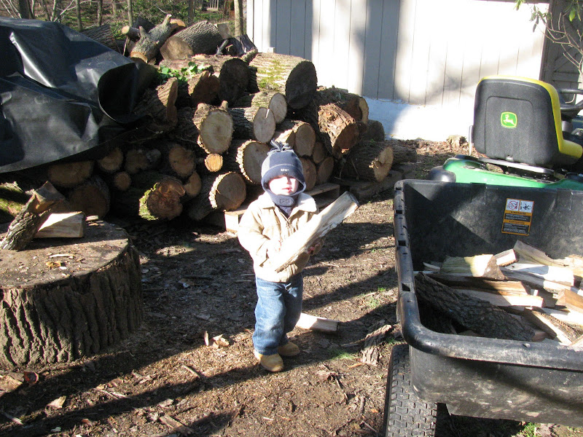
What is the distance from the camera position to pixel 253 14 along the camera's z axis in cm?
998

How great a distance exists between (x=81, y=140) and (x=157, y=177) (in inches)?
31.8

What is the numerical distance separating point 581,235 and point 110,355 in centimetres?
285

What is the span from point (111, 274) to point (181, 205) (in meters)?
1.88

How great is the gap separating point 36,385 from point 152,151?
98.5 inches

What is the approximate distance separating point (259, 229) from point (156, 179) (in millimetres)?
2192

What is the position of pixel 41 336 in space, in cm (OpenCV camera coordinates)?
(-137, 65, 282)

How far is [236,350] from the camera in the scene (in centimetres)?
317

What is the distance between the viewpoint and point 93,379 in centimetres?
283

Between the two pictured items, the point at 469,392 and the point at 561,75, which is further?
the point at 561,75

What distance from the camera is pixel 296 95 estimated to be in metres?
5.37

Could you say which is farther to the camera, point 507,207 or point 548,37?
point 548,37

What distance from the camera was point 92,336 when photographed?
3004mm

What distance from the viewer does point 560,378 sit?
1631 mm

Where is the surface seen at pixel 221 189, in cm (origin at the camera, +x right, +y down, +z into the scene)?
(-66, -27, 481)

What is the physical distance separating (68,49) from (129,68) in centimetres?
50

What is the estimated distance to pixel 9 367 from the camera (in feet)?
9.32

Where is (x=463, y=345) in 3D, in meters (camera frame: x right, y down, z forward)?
(0.53, 0.39, 1.58)

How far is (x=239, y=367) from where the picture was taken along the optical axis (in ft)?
9.85

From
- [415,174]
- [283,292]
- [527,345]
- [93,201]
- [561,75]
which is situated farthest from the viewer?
[561,75]

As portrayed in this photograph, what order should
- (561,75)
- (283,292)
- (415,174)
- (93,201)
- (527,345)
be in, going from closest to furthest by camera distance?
1. (527,345)
2. (283,292)
3. (93,201)
4. (415,174)
5. (561,75)

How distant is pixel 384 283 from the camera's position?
4102 millimetres

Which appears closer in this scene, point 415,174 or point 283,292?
point 283,292
